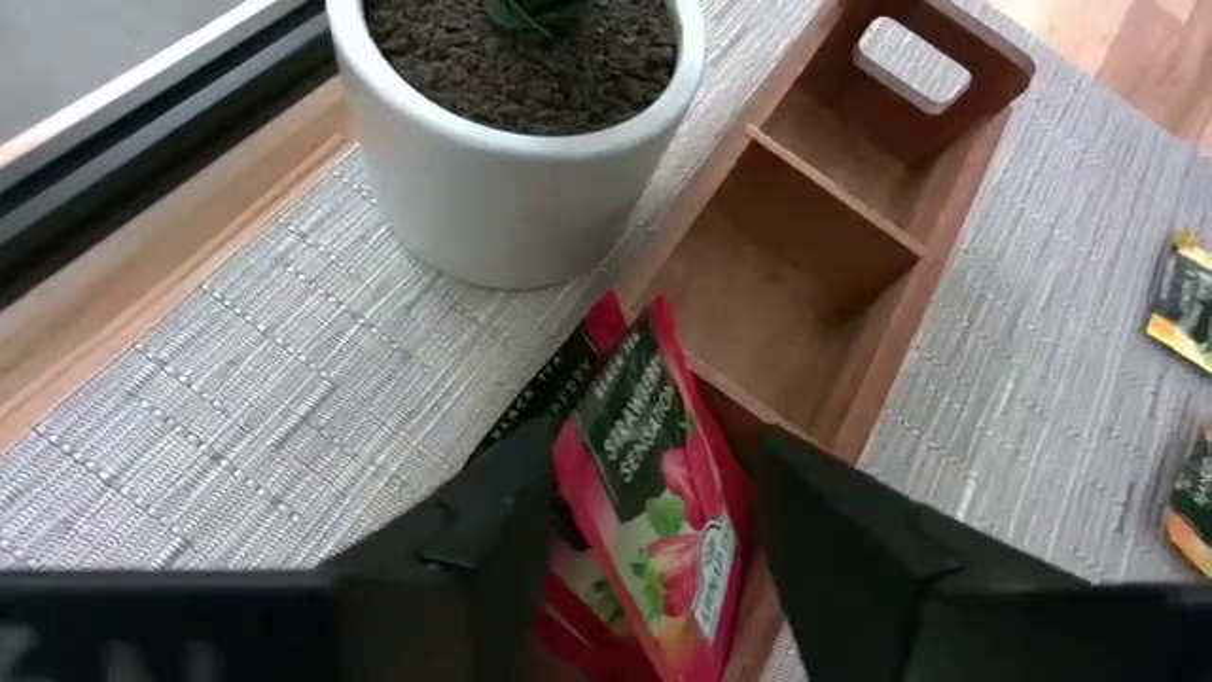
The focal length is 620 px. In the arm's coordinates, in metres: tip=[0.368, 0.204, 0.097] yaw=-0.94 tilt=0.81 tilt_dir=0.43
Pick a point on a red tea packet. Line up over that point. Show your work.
Red tea packet: at (650, 482)
Where the gripper would land: (642, 476)
Error right in the image ≈ 0.002 m
Error up in the image ≈ 0.000 m
Image right, in the arm's axes = (cos(yaw), sin(yaw)) = (cos(-0.94), sin(-0.94)) = (0.590, -0.808)
Image up, in the arm's axes = (-sin(yaw), cos(yaw)) = (0.808, 0.590)
Move = error right * image right + error up * image up = 0.002 * (0.590, -0.808) + 0.000 * (0.808, 0.590) = (0.001, -0.002) m
New position = tip + move = (0.368, 0.204) + (0.001, -0.002) = (0.369, 0.202) m
Length of the move = sqrt(0.001^2 + (-0.002)^2) = 0.002 m
Lined up before the move (within 0.02 m)? 0.002 < 0.02, so yes
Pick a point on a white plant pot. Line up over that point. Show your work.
White plant pot: at (506, 205)
Where the gripper would land: (642, 476)
Error right in the image ≈ -0.033 m
Error up in the image ≈ 0.071 m
Image right, in the arm's axes = (cos(yaw), sin(yaw)) = (cos(-0.94), sin(-0.94)) = (0.590, -0.808)
Image up, in the arm's axes = (-sin(yaw), cos(yaw)) = (0.808, 0.590)
Move = error right * image right + error up * image up = -0.033 * (0.590, -0.808) + 0.071 * (0.808, 0.590) = (0.038, 0.069) m
New position = tip + move = (0.368, 0.204) + (0.038, 0.069) = (0.406, 0.273) m
Length of the move = sqrt(0.038^2 + 0.069^2) = 0.079 m
Lined up before the move (within 0.02 m)? 0.079 >= 0.02, so no
